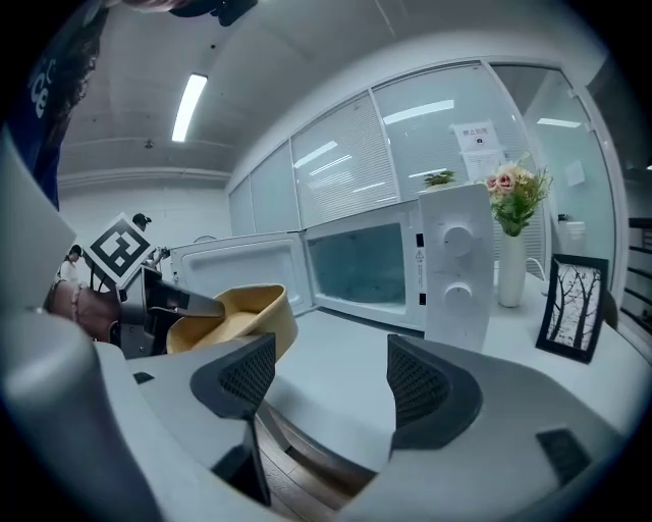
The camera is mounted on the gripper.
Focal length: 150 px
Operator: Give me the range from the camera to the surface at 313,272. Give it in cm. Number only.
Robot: 47.0
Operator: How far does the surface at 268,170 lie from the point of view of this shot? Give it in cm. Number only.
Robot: 196.7
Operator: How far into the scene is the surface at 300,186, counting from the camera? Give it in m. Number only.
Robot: 1.656
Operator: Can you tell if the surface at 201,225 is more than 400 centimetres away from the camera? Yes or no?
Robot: No.
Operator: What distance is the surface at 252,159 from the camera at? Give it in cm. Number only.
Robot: 216.6
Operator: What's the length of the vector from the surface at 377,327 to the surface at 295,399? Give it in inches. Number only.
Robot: 8.9
